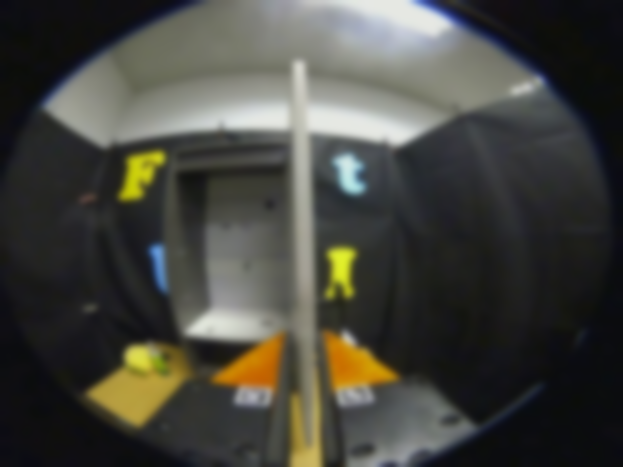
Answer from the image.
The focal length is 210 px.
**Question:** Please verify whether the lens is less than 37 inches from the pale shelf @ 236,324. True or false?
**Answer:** True

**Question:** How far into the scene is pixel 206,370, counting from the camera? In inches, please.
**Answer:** Close to 19.8 inches.

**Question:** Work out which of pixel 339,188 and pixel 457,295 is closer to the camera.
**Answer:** Looks like pixel 457,295.

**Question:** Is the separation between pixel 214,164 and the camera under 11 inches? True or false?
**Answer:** False

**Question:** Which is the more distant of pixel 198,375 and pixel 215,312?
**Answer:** The more distant is pixel 215,312.

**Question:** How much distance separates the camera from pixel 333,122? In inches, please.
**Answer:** 43.4 inches or so.

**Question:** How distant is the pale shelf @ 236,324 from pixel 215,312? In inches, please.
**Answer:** Best guess: 5.9 inches.

